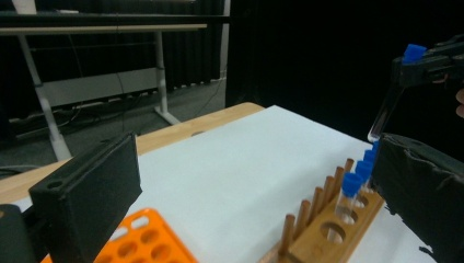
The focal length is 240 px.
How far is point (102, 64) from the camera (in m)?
1.855
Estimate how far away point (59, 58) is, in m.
1.644
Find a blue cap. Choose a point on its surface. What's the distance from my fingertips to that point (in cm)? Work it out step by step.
Where the fingertips would meet: at (252, 147), depth: about 11.4 cm
Blue cap: at (351, 183), depth: about 21.3 cm
Ahead = object depth - fingertip depth = 21.3 - 11.4 = 9.9 cm
Right of the fingertips: about 9.8 cm
Down from the fingertips: about 3.9 cm
Distance = sqrt(ahead^2 + right^2 + down^2) = sqrt(9.9^2 + 9.8^2 + 3.9^2) = 14.5 cm
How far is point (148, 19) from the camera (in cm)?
111.0
